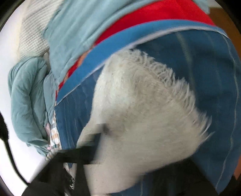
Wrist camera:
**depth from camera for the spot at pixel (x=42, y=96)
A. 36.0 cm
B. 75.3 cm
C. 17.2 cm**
A

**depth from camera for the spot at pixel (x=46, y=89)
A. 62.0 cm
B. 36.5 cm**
B

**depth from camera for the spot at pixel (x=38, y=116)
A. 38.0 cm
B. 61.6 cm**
A

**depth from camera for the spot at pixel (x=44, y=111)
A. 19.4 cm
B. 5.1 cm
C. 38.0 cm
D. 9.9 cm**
C

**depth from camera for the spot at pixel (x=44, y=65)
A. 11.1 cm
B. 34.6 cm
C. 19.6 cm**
B

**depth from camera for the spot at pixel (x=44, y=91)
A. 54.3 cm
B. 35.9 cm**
B

